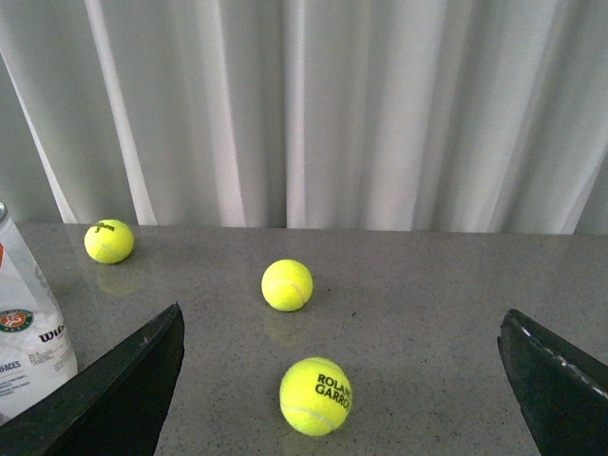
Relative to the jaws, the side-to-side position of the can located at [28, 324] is 25.0 cm left.
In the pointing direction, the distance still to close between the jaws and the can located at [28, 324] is 16.8 cm.
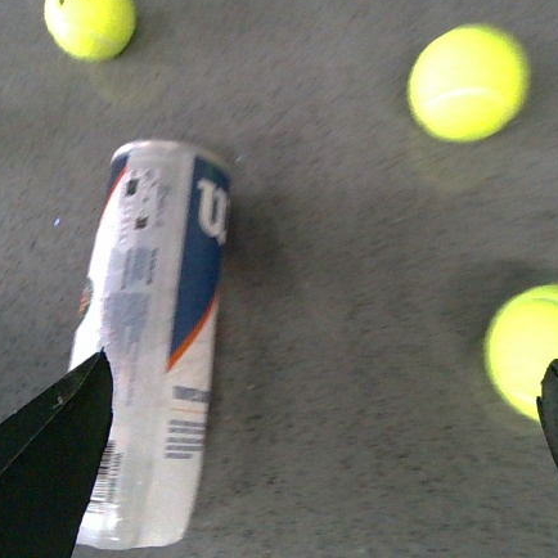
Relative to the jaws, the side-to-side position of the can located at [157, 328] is 6.9 cm left.
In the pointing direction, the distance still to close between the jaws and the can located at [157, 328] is 13.2 cm.
